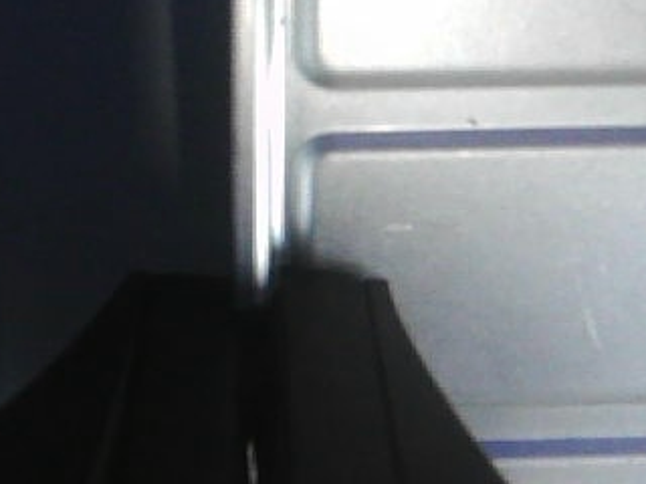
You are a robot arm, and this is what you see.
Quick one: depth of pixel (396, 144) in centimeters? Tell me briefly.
The depth is 11.5 centimeters.
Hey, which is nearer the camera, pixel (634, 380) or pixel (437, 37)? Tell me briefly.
Pixel (437, 37) is closer to the camera.
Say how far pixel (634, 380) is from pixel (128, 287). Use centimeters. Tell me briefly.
Around 6.8 centimeters.
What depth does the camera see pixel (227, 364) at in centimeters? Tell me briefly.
Somewhere near 9.6 centimeters.
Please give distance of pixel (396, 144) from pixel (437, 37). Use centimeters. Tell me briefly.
The distance is about 1.3 centimeters.
